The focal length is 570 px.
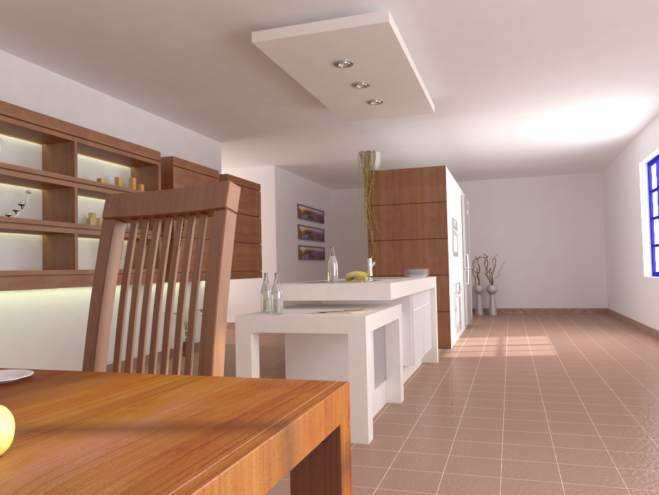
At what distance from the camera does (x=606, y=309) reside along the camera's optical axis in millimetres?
10018

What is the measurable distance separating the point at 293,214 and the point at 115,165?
4546mm

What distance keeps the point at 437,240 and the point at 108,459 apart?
598cm

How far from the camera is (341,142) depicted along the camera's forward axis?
725cm

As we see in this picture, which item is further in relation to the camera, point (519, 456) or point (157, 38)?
point (157, 38)

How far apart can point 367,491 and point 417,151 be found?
619 cm

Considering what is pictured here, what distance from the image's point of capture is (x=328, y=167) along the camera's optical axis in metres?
9.01

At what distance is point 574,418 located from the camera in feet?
10.8

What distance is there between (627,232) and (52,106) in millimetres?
7442

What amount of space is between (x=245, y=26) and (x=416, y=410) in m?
2.71

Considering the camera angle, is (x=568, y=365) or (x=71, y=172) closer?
(x=71, y=172)

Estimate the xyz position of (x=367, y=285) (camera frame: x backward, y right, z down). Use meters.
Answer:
(-3.40, 0.23, 0.22)

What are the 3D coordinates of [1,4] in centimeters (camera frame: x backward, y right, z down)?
(-338, -194, -144)

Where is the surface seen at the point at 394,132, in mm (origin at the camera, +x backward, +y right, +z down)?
(-6797, 778, -1368)

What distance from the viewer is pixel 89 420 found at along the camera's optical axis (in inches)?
23.1

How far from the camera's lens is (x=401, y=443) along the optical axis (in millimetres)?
2885

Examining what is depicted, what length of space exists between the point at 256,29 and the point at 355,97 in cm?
133

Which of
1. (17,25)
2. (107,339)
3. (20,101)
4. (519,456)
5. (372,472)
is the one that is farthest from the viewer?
(20,101)

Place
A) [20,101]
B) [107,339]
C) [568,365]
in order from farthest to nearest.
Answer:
1. [568,365]
2. [20,101]
3. [107,339]

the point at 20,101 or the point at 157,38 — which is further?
the point at 20,101

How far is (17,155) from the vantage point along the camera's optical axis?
13.4ft

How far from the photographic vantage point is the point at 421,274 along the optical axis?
5.19m

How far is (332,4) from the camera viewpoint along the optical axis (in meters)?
3.48
